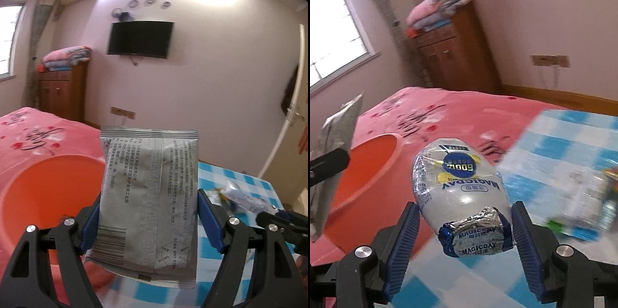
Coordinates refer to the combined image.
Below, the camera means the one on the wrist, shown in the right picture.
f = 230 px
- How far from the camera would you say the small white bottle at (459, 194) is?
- Roughly 113 mm
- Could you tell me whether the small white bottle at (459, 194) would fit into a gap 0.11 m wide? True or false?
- True
